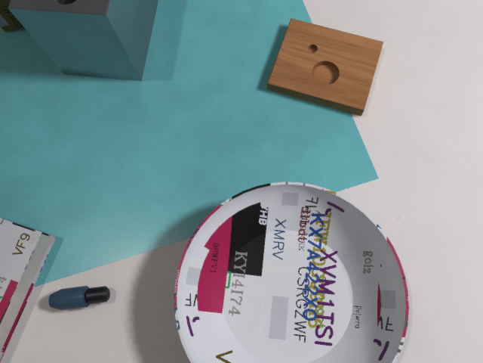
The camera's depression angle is 73°.
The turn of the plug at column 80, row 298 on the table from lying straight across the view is 7°.
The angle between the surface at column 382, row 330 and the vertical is 42°.
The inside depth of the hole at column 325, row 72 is 0.5 centimetres.
